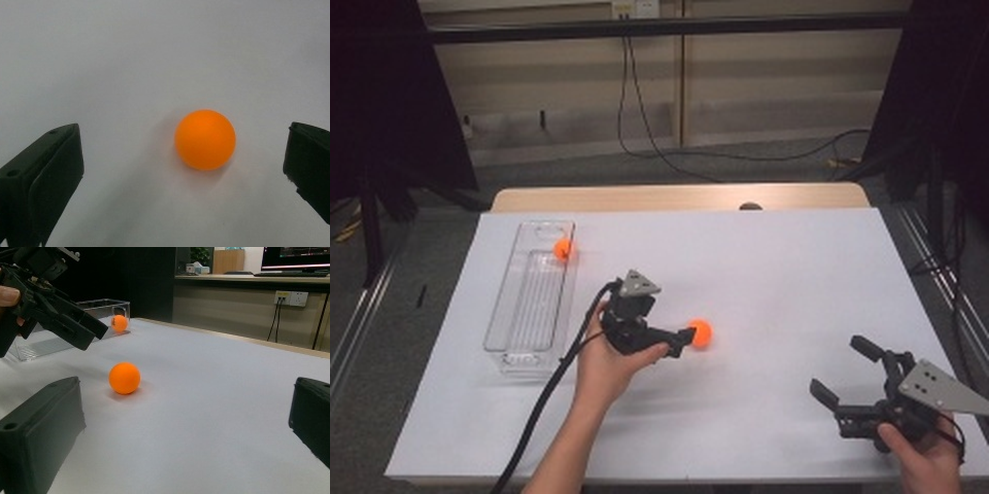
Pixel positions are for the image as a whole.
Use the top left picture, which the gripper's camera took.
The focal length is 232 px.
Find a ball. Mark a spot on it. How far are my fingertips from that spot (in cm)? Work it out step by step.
Where the fingertips would meet: pixel (181, 132), depth ≈ 11.2 cm
Ball: pixel (205, 138), depth ≈ 13.7 cm
Forward = object depth - fingertip depth = 13.7 - 11.2 = 2.5 cm
Right of the fingertips ≈ 1.7 cm
Down from the fingertips ≈ 0.5 cm
Distance = √(forward² + right² + down²) = √(2.5² + 1.7² + 0.5²) = 3.1 cm
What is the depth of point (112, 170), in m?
0.150
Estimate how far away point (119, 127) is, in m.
0.169
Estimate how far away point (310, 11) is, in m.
0.321
